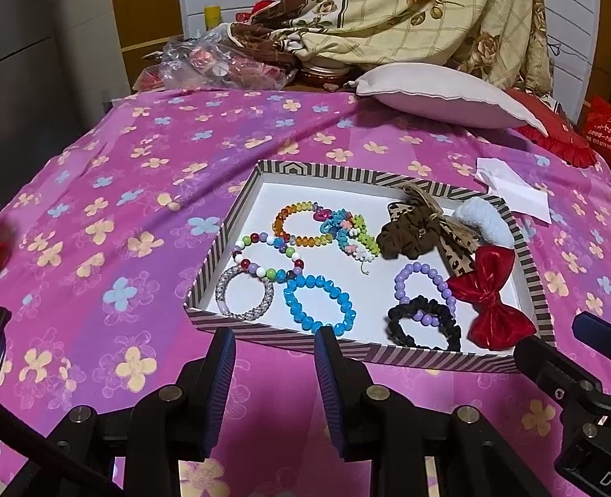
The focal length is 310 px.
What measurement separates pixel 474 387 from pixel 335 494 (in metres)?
0.145

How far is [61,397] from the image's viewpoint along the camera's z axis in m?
0.184

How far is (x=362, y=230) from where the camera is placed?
1.086ft

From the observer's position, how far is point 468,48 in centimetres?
74.2

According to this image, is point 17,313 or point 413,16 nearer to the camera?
point 17,313

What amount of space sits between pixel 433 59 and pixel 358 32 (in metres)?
0.250

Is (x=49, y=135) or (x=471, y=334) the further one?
(x=49, y=135)

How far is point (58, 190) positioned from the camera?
0.410 metres

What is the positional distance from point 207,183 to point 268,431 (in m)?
0.302

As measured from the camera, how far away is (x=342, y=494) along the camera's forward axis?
0.528ft

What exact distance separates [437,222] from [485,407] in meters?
0.197

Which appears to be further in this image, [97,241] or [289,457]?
[97,241]

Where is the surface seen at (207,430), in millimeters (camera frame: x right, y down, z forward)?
(-25, 48, 66)

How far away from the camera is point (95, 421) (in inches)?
2.26

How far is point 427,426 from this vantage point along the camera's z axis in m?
0.069

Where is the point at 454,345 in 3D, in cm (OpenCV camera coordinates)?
(13.3, 8.3, 23.7)

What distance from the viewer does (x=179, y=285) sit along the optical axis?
0.282 meters
